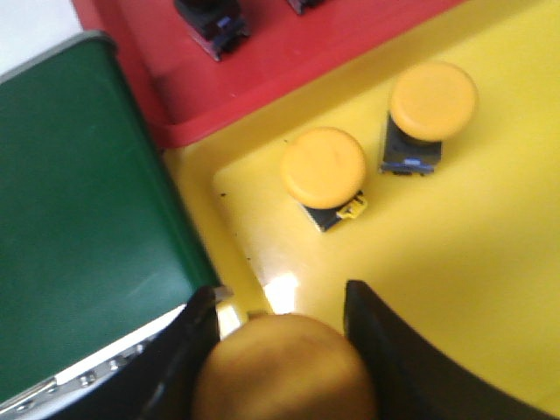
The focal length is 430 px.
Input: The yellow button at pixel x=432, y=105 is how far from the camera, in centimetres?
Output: About 19 cm.
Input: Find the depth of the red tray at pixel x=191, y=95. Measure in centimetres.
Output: Its depth is about 29 cm.
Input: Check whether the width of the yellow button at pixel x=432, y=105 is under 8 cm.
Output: yes
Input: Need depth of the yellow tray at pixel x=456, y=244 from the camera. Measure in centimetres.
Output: It's 25 cm away.
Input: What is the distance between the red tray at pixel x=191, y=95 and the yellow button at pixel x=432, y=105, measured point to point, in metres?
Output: About 0.16 m.
